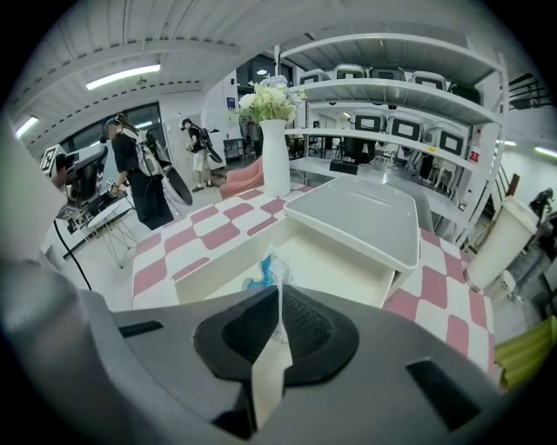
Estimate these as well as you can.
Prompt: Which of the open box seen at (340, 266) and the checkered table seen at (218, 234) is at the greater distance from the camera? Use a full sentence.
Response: Of the open box seen at (340, 266) and the checkered table seen at (218, 234), the camera is farther from the checkered table.

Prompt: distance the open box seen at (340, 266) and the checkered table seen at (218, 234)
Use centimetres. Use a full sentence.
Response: The 3D distance between the open box seen at (340, 266) and the checkered table seen at (218, 234) comes to 27.1 centimetres.

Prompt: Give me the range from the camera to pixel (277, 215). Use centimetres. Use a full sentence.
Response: The camera sees pixel (277, 215) at a depth of 35.6 centimetres.

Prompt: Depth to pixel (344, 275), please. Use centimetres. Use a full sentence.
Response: The camera sees pixel (344, 275) at a depth of 17.6 centimetres.

